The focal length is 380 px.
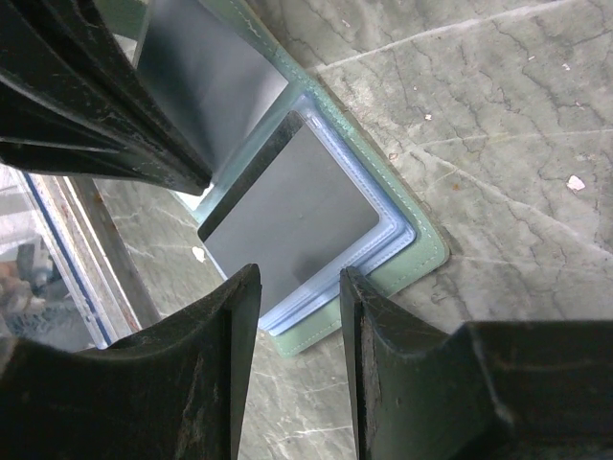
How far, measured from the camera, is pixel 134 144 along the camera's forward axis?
0.467ft

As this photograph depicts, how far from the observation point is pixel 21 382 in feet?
0.108

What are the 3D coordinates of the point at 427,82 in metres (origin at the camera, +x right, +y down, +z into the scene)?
(0.037, -0.047, 0.123)

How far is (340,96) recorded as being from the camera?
0.464ft

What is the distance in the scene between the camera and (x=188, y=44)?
161 millimetres

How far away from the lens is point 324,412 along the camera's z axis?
19.6 cm

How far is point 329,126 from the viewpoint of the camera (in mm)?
140

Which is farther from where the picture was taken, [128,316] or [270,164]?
[128,316]

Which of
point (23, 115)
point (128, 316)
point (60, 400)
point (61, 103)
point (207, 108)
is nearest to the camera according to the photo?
point (60, 400)

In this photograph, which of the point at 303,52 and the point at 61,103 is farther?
the point at 303,52

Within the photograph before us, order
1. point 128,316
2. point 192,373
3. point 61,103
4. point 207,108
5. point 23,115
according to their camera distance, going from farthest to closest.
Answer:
1. point 128,316
2. point 207,108
3. point 23,115
4. point 61,103
5. point 192,373

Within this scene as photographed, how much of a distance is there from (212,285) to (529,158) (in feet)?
0.565

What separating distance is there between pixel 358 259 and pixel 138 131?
9.7 cm

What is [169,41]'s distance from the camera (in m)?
0.164

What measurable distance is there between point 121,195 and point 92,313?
5.46 inches

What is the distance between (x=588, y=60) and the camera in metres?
0.099

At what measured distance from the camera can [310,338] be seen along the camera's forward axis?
0.584ft

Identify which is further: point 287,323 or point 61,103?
point 287,323

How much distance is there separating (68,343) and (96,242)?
0.430 ft

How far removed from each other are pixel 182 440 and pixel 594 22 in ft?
0.449

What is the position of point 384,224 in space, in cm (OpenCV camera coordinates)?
(2.6, -0.1, 13.7)

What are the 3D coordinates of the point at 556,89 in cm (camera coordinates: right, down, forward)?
(6.8, -3.9, 10.5)

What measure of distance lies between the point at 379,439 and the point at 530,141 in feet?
0.305
